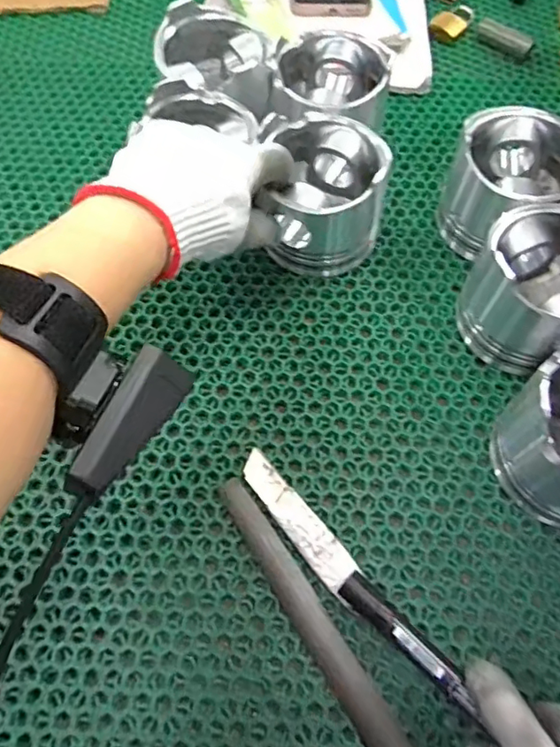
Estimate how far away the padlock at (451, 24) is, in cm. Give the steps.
Opposite edges: (429, 23), (470, 23)
True size ~ 4.3 cm
Size in pixels = 470 - 429 = 41 px
Focal length ~ 550 px
Distance from the camera = focal length * true size / size in pixels = 550 * 4.3 / 41 = 57.7 cm
